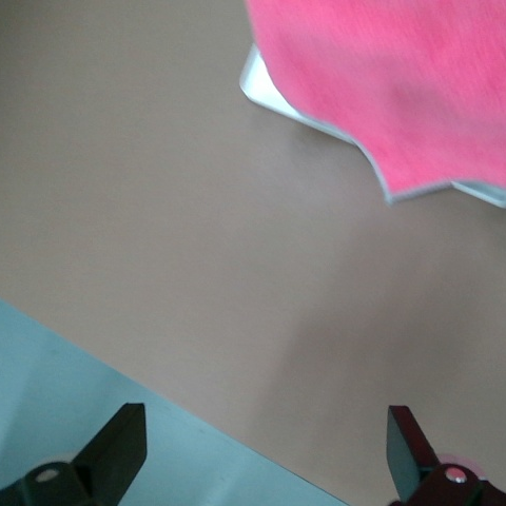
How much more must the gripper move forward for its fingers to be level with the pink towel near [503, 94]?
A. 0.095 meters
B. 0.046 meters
B. 0.046 meters
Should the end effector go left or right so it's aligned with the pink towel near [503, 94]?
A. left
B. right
B. right
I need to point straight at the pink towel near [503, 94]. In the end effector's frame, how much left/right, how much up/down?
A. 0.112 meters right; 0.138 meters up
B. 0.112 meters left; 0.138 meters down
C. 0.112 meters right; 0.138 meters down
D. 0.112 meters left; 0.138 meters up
A. 0.112 meters right; 0.138 meters up
